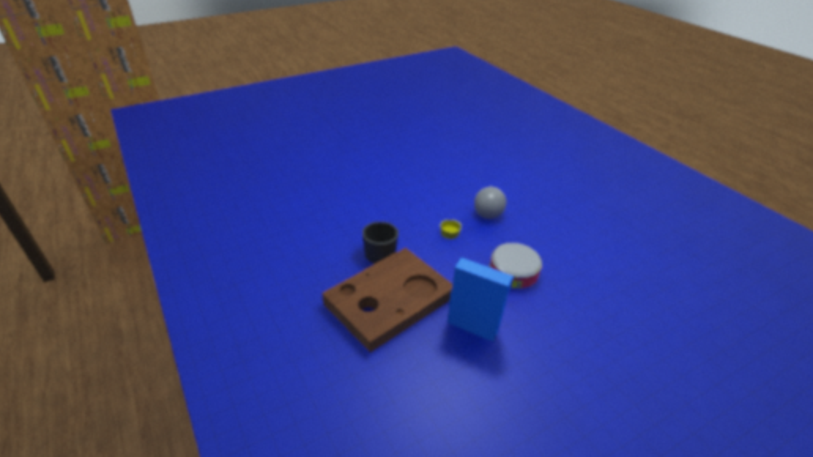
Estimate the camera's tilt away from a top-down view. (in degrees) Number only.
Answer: 52
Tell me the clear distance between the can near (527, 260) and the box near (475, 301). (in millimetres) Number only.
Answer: 97
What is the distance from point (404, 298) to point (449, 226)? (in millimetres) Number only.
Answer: 234
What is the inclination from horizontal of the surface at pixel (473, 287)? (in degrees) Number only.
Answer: 90
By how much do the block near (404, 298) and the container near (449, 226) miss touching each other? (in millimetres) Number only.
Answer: 94
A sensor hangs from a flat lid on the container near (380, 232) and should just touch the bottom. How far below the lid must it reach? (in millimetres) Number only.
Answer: 44
